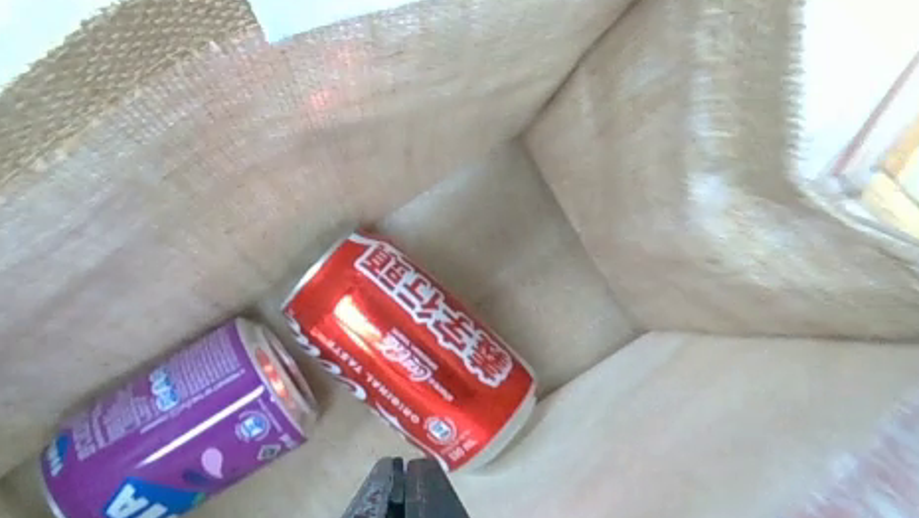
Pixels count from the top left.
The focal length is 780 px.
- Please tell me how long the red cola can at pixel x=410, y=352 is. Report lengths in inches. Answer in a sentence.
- The overall length of the red cola can at pixel x=410, y=352 works out to 4.5 in.
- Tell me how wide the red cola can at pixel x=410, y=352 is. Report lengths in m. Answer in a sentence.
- The red cola can at pixel x=410, y=352 has a width of 0.059 m.
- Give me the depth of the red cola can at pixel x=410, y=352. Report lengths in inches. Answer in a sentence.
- The red cola can at pixel x=410, y=352 has a depth from the camera of 13.0 in.
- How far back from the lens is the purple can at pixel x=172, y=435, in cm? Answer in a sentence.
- The distance between the lens and the purple can at pixel x=172, y=435 is 32.3 cm.
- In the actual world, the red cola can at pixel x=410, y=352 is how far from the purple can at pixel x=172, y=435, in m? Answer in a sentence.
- In the real scene, the red cola can at pixel x=410, y=352 and the purple can at pixel x=172, y=435 are separated by 0.105 m, point to point.
